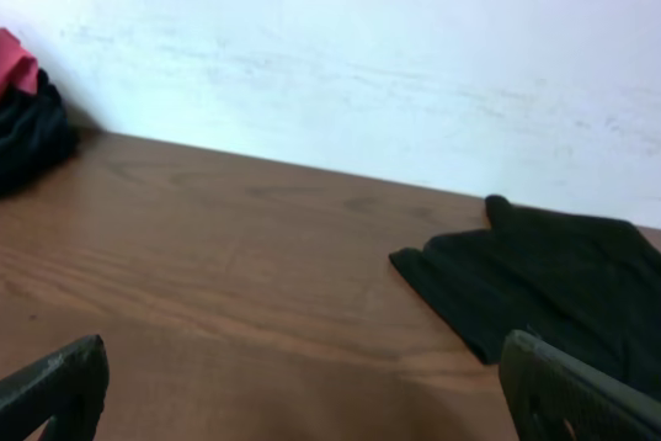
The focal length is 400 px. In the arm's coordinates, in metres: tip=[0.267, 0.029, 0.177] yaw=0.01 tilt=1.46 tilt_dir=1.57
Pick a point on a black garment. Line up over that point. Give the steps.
Black garment: at (559, 276)
Going straight down, the gripper lands: below the image
Gap right in the image: about 0.296 m
Gap up in the image: about 0.276 m
Image right, in the arm's axes = (cos(yaw), sin(yaw)) = (cos(0.01), sin(0.01)) = (1.000, 0.010)
Image up, in the arm's axes = (-sin(yaw), cos(yaw)) = (-0.010, 1.000)
Move = gap right * image right + gap up * image up = 0.296 * (1.000, 0.010) + 0.276 * (-0.010, 1.000) = (0.293, 0.279) m
Target = tip + move = (0.267, 0.029) + (0.293, 0.279) = (0.560, 0.308) m
Length of the move = sqrt(0.293^2 + 0.279^2) = 0.405 m
Lined up to begin with (within 0.02 m)? 0.405 >= 0.02, so no
